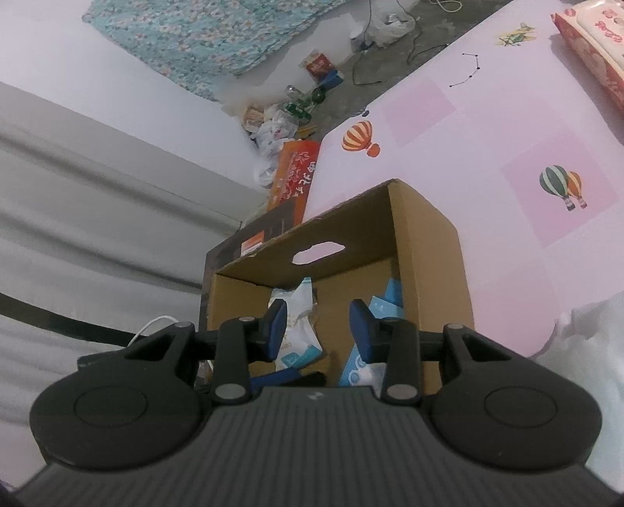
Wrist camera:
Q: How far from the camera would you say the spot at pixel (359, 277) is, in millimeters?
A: Approximately 287 mm.
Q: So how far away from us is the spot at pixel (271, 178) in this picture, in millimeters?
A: I'd say 1480 mm.
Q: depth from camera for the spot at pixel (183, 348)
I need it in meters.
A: Roughly 0.072 m.
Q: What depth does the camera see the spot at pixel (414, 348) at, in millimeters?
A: Somewhere near 74 mm.
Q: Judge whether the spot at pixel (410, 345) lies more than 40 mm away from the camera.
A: Yes.
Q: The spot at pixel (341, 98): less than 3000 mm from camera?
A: Yes.
